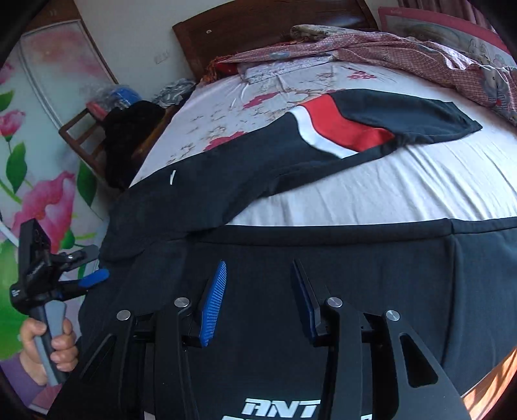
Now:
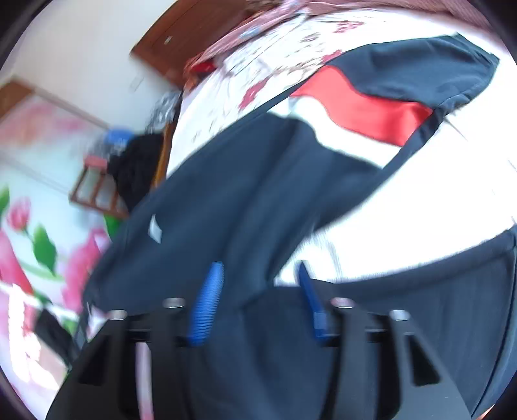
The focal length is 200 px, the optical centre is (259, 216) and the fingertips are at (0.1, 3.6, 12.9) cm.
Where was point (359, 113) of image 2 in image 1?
[336, 127]
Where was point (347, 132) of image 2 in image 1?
[321, 137]
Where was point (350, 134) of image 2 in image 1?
[323, 138]
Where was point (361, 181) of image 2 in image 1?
[321, 164]
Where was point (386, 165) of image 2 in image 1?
[343, 158]
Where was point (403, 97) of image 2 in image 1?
[374, 124]
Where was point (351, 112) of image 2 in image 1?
[330, 126]
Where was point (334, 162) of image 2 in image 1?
[306, 150]
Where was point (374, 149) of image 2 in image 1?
[339, 149]
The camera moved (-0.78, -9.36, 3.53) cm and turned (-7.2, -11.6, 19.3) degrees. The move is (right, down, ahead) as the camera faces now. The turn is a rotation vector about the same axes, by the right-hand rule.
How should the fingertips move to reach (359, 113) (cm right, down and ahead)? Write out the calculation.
In image 1: (336, 127)
Lens distortion: noticeable, but triangulation still works here
Without the rotation = (336, 127) rotated by (7.2, 11.6, -19.3) degrees = (349, 53)
Shift in y = 53 − 113 = -60 px
Pixels from centre = 53 − 216 = -163 px
Depth = (focal length × move down − pixels from centre × move ahead) ÷ shift = (200 × (-9.36) − (-163) × 3.53) ÷ (-60) = (-1872 − (-575.39)) ÷ (-60) = -1296.61 ÷ (-60) = 21.6 cm
Right of the camera ≈ 13.3 cm
Down from the camera ≈ -13.8 cm
Offset = (right, down, depth) − fingertips = (13.3, -13.8, 21.6) − (0.1, 3.6, 12.9) = (13.2, -17.4, 8.7) cm
Is that point where the fingertips would close? no
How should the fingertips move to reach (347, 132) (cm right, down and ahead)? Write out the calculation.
In image 1: (321, 137)
Lens distortion: noticeable, but triangulation still works here
Without the rotation = (321, 137) rotated by (7.2, 11.6, -19.3) degrees = (334, 73)
Shift in y = 73 − 132 = -59 px
Pixels from centre = 73 − 216 = -143 px
Depth = (focal length × move down − pixels from centre × move ahead) ÷ shift = (200 × (-9.36) − (-143) × 3.53) ÷ (-59) = (-1872 − (-504.79)) ÷ (-59) = -1367.21 ÷ (-59) = 23.2 cm
Right of the camera ≈ 11.8 cm
Down from the camera ≈ -11.3 cm
Offset = (right, down, depth) − fingertips = (11.8, -11.3, 23.2) − (0.1, 3.6, 12.9) = (11.7, -14.9, 10.3) cm
Is that point where the fingertips would close? no
